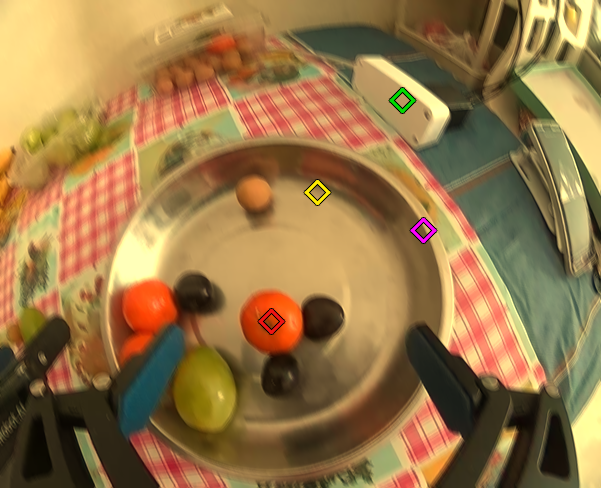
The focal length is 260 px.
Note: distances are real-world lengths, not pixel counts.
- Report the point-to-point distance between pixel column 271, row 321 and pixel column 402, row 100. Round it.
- 0.22 m
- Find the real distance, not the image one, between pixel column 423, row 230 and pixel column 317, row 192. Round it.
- 0.08 m
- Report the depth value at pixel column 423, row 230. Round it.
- 0.15 m
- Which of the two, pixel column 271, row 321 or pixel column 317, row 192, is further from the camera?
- pixel column 317, row 192
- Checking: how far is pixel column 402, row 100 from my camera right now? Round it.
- 0.20 m
